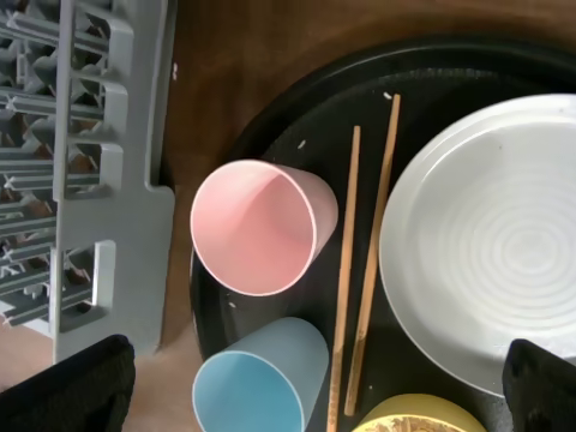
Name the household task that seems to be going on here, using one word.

Dishwashing

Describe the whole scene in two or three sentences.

A round black tray on a brown wooden surface holds a pink cup, a blue cup, a pair of wooden chopsticks, a white plate and a yellow item that is partly cut off at the bottom edge. A grey rack with slots and prongs sits at the left. Dark gripper fingers show at the lower corners.

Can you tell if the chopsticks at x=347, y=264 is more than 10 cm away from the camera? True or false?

true

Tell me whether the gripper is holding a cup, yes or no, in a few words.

No, it isn't holding one.

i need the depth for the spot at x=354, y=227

28.0 cm

